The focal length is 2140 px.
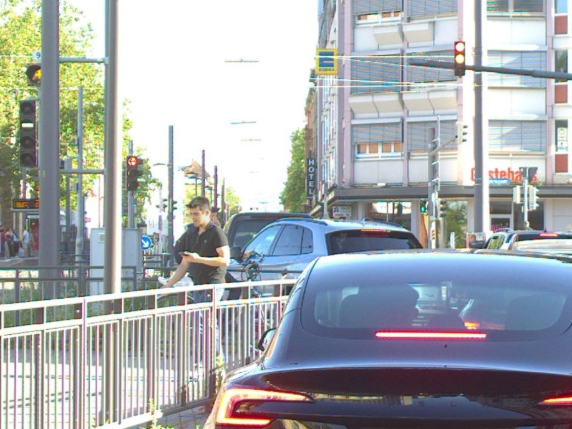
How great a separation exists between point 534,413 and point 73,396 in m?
5.43

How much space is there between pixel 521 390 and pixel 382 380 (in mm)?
487

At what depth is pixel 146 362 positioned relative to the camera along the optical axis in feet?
45.4

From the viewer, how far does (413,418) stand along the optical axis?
7.44 meters

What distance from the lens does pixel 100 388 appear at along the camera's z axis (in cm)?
1288

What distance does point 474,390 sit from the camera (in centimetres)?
743

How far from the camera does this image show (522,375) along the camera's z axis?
7406 mm

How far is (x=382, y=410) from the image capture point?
7459 millimetres

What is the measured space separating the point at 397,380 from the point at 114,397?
610 centimetres

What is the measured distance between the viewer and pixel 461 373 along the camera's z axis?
24.4 ft

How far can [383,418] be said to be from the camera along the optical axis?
24.6ft

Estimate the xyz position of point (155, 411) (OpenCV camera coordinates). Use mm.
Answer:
(-856, 1287, 14059)

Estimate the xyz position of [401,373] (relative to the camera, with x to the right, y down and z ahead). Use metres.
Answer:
(0.40, 0.55, 7.46)

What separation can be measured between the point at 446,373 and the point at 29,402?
15.7 ft

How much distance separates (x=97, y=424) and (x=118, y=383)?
0.56 m

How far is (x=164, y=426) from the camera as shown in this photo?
47.4 feet

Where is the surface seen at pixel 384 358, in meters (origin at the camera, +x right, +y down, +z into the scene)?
(0.34, 0.50, 7.48)

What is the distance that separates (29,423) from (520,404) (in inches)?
198
